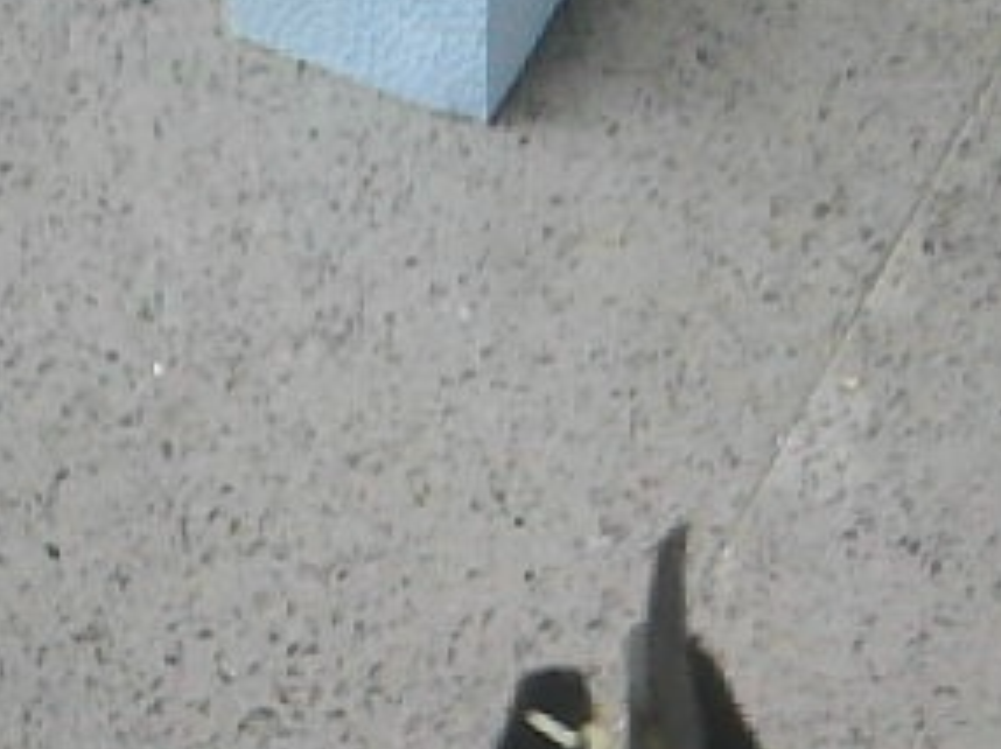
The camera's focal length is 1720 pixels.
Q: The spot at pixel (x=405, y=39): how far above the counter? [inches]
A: 0.8
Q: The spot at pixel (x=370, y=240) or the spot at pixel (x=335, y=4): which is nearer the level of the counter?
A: spot at pixel (x=370, y=240)
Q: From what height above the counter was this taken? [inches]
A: 11.1
